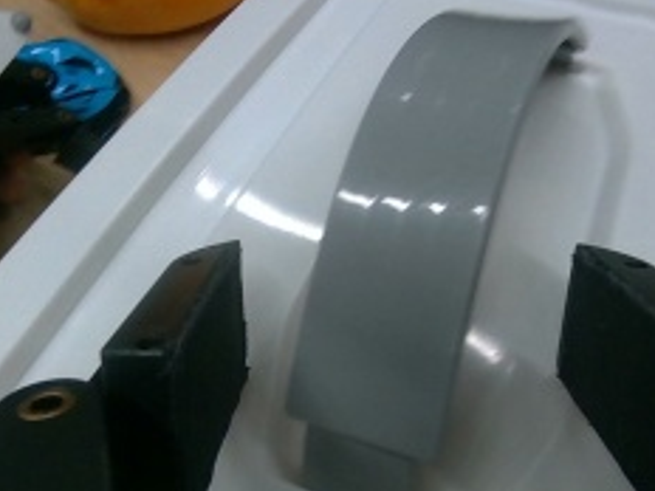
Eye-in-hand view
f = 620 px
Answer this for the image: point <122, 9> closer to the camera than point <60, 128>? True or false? False
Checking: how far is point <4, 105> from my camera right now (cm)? 26.8 cm
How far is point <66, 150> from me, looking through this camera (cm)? 28.4 cm
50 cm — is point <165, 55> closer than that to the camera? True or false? True
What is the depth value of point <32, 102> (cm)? 27.9 cm
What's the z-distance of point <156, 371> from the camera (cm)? 6.7 cm
